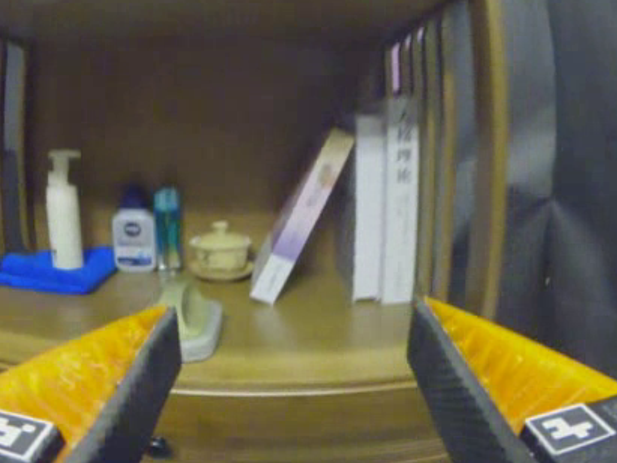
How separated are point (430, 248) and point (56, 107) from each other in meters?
0.55

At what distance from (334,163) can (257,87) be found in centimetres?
20.7

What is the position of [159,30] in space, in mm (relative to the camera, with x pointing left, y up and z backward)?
(180, 268, -511)

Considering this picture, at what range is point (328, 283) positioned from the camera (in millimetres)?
627

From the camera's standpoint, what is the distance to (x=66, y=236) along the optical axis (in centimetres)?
58.4

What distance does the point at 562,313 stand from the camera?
90.7 centimetres

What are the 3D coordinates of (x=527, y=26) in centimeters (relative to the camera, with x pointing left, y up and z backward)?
(-48.3, 47.3, -87.1)

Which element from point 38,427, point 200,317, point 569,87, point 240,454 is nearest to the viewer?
point 38,427

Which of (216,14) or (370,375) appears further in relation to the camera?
(216,14)

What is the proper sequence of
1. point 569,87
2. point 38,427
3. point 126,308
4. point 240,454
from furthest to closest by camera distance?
point 569,87
point 126,308
point 240,454
point 38,427

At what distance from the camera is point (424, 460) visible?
387mm

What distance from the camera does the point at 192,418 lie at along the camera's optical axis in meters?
0.36

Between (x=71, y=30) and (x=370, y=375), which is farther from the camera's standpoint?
(x=71, y=30)

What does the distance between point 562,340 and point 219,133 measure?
2.720 ft

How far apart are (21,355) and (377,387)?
30.7 centimetres

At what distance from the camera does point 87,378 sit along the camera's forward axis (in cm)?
10.4

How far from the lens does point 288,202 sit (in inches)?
24.52

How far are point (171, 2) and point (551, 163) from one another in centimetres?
83.6

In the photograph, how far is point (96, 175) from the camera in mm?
642

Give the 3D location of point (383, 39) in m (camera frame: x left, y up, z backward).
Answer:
(-0.101, 0.279, -0.575)

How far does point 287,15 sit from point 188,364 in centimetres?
41.0

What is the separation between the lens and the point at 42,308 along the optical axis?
19.08 inches
